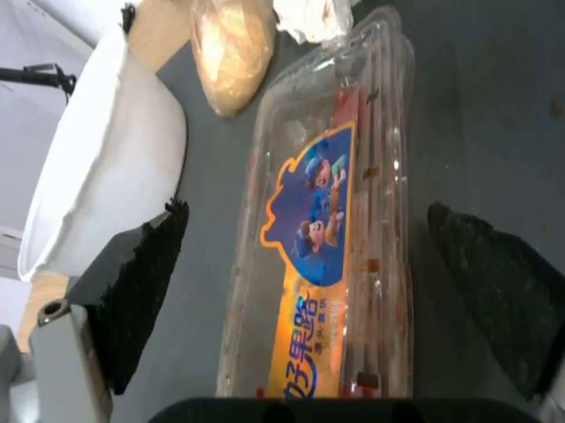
Please report the distance between the lens and point (31, 171). (in inches)
About 38.5 inches.
Based on this photo, what's the distance between point (544, 68) and point (31, 171)? (in inches)
About 51.1 inches.
Say whether point (35, 349) sits closer to the lens than point (544, 68) does.
Yep.
So how far away from us is point (212, 184) in this picture? (in inches)
About 11.2 inches.
What's the distance to point (61, 155) from the camera position? (in inches)
About 15.6 inches.
I want to know how far point (402, 198) is from the camera. (in inches)
About 6.1 inches.
